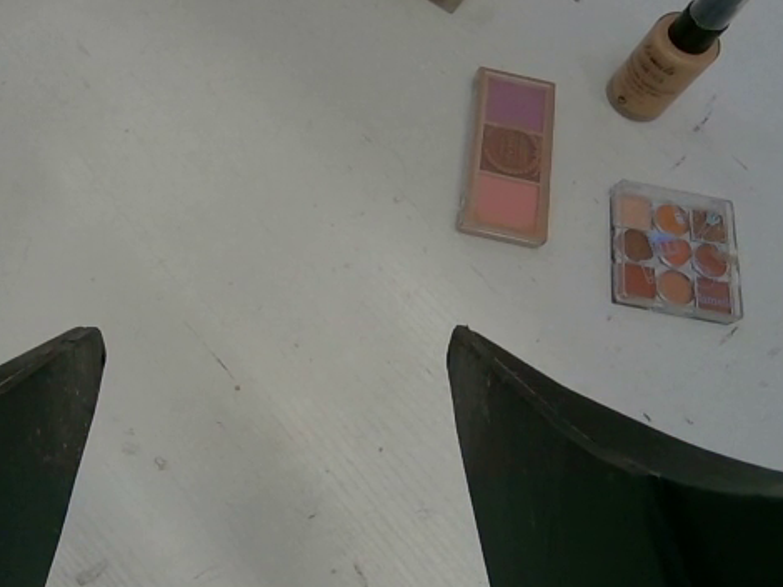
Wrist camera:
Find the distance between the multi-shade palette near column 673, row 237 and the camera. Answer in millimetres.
353
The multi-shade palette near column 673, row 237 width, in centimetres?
7.1
